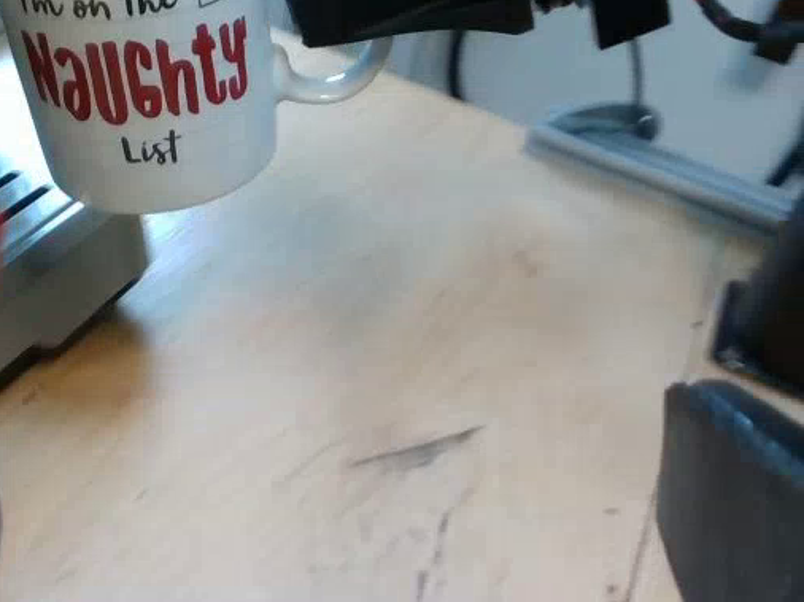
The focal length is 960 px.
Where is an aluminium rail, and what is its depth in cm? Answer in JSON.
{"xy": [653, 165], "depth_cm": 60.3}
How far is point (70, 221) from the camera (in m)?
0.389
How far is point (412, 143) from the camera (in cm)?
61.0
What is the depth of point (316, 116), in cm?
61.4
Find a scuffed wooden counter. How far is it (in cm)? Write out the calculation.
Pixel: (423, 316)
Opposite edges: (86, 338), (706, 338)
Apparent size = 706 - 86 = 620 px
Real size: about 31.2 cm
Depth = focal length * real size / apparent size = 960 * 31.2 / 620 = 48.3 cm
